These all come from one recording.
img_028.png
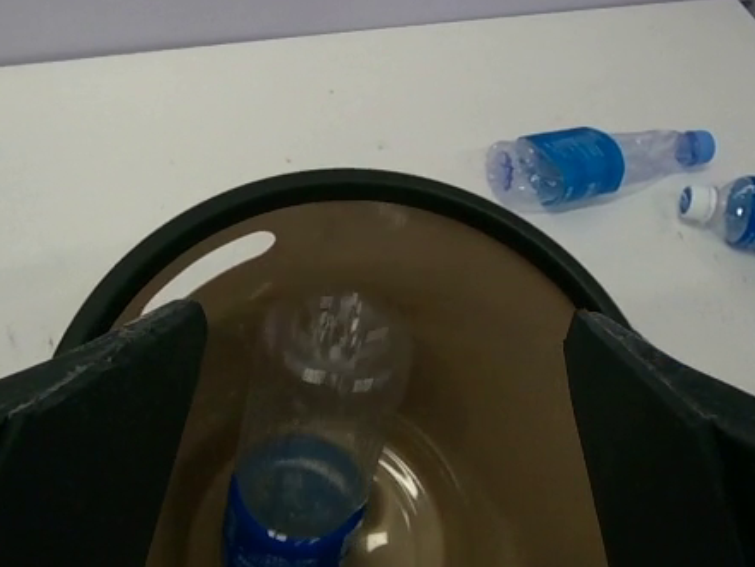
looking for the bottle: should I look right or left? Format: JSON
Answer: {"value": "right"}
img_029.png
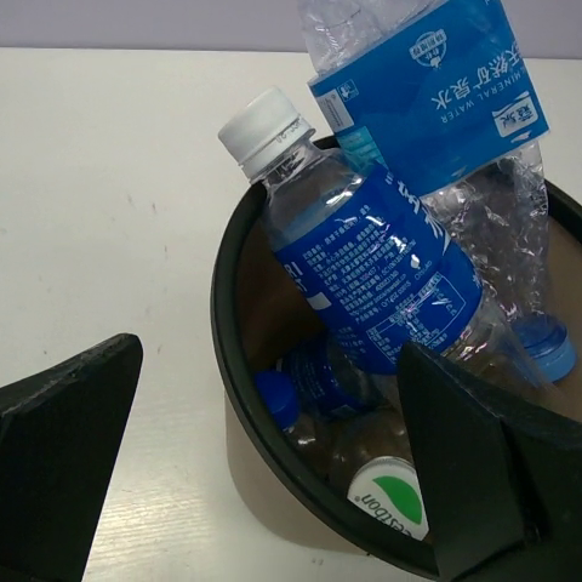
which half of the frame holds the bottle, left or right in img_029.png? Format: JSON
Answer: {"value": "right"}
